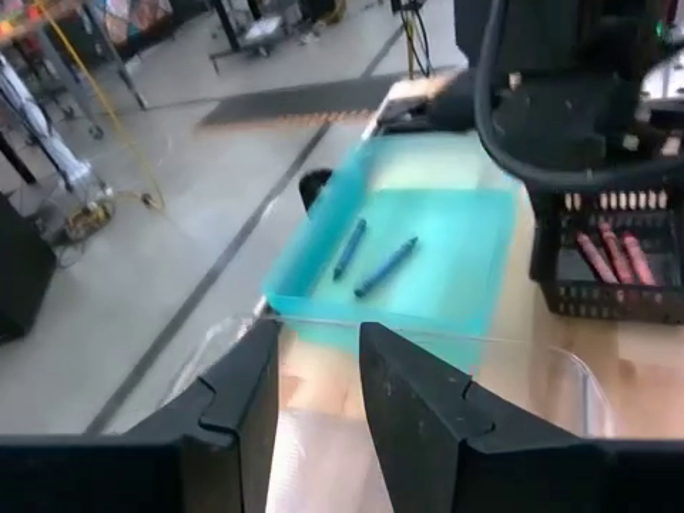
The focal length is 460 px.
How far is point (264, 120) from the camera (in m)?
3.053
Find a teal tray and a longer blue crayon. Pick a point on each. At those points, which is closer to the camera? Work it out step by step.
Teal tray: at (422, 184), depth ≈ 53.9 cm
Longer blue crayon: at (406, 250), depth ≈ 46.9 cm
Depths: 46.9 < 53.9
Closer to the camera: longer blue crayon
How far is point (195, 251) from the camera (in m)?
2.188
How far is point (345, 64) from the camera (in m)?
3.285
